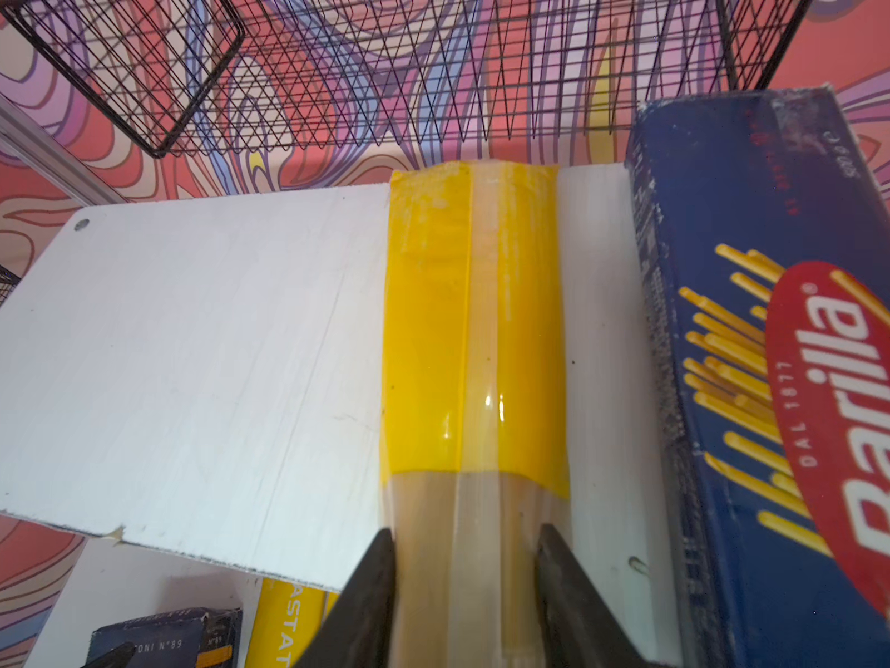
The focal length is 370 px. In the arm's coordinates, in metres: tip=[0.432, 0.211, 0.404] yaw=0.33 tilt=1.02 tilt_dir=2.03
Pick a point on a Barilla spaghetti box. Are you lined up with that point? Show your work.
Barilla spaghetti box: at (839, 465)
Where the gripper would land, going straight down: (454, 547)
Error right in the picture ≈ 0.090 m
Error up in the picture ≈ 0.013 m
Picture right, in the arm's axes = (cos(yaw), sin(yaw)) = (cos(0.33), sin(0.33)) = (0.946, 0.324)
Picture up, in the arm's axes = (-sin(yaw), cos(yaw)) = (-0.324, 0.946)
Move = error right * picture right + error up * picture up = 0.090 * (0.946, 0.324) + 0.013 * (-0.324, 0.946) = (0.081, 0.041) m
New position = tip + move = (0.432, 0.211) + (0.081, 0.041) = (0.513, 0.252) m
Length of the move = sqrt(0.081^2 + 0.041^2) = 0.091 m
Lined up (within 0.02 m)? 0.091 >= 0.02, so no
